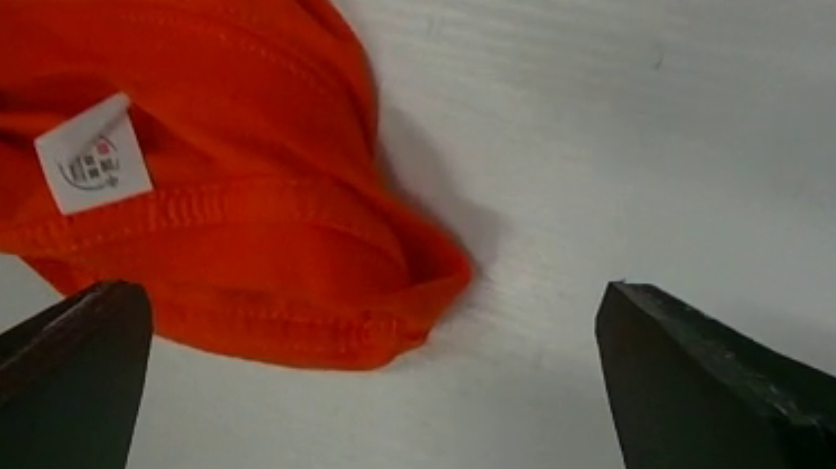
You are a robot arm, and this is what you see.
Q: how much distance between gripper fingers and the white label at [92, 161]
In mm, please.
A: 115mm.
